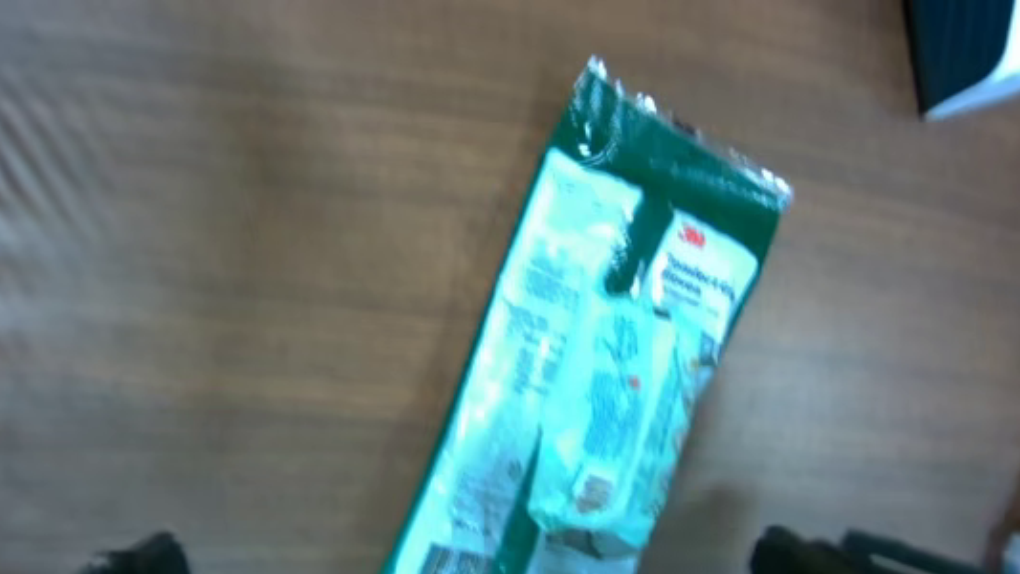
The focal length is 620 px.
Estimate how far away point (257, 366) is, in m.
0.282
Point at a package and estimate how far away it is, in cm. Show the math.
Pixel: (643, 236)
Endpoints: (472, 356), (681, 441)
Size in pixels = √((681 − 472)² + (441 − 356)²) = 226 px
Physical size ≈ 10.6 cm
Distance = focal length × physical size ÷ size in pixels = 620 × 10.6 ÷ 226 = 29.1 cm
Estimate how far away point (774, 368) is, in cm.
35.1
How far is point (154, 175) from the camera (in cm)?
26.7
